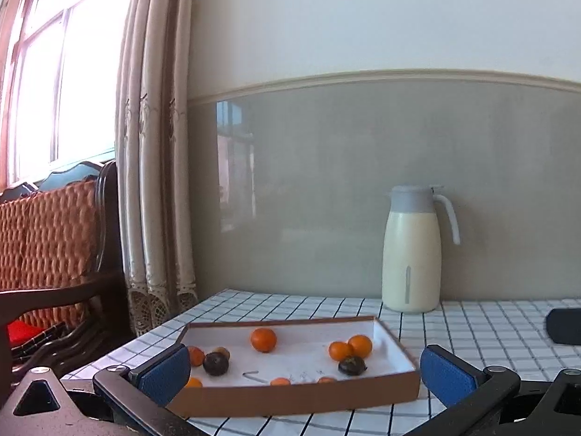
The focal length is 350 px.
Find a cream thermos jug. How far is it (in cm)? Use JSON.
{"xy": [412, 251], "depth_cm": 71.4}
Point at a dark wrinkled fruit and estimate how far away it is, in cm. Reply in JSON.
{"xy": [352, 365], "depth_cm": 48.7}
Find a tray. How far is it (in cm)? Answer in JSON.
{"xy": [241, 393], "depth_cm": 38.7}
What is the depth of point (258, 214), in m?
0.92
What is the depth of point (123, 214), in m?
0.86
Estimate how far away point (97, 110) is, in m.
1.15
